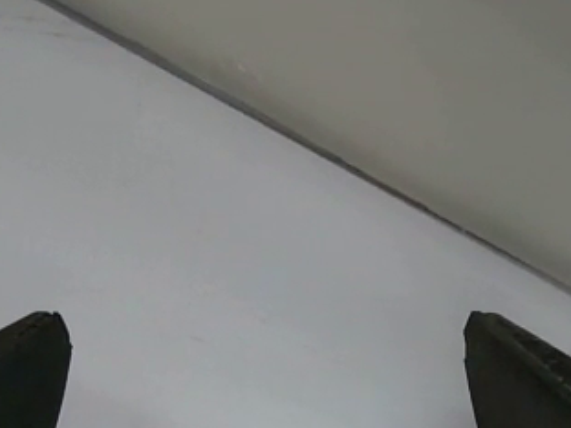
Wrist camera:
From where this photo was taken, how far away is the spot at pixel 304,291? Answer in cm. Leave out the unit.
Answer:
62.9
From where this photo was taken, how far away is the spot at pixel 145,203? Answer in cm. Leave out the unit.
Answer:
58.8
From where this photo was taken, how far away is the spot at pixel 339,72? Answer in cm. Leave out the unit.
Answer:
71.6
From where this photo was taken, how far away is the spot at pixel 511,88? Answer in cm. Leave out the unit.
Answer:
71.1
From where this photo was taken, how far away is the spot at pixel 35,352? Answer in cm. Leave out the unit.
Answer:
13.0
From where this photo was taken, how far away is the spot at pixel 423,42? Answer in cm. Leave out the unit.
Answer:
68.5
Is the spot at pixel 392,86 at less than 100 cm from the camera?
Answer:
Yep.
